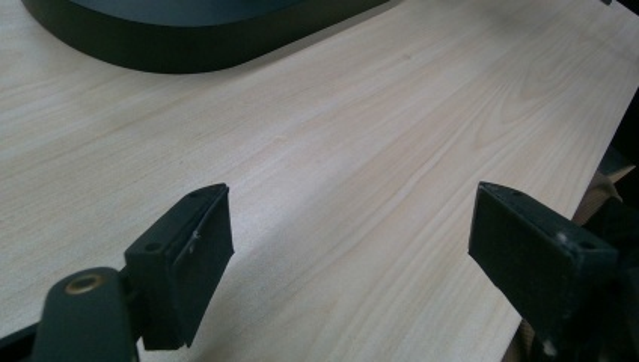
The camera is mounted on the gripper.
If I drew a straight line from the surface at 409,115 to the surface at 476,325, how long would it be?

Roughly 122mm

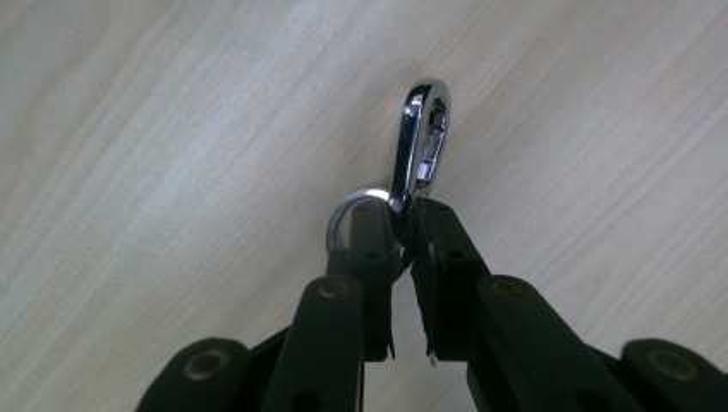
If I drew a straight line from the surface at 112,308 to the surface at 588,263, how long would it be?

Roughly 161mm

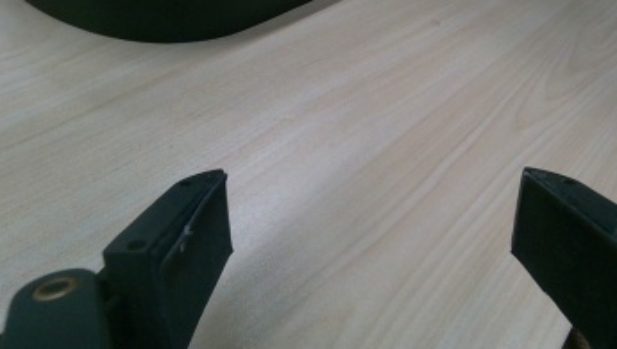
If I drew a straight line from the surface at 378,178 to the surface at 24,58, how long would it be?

Roughly 150mm

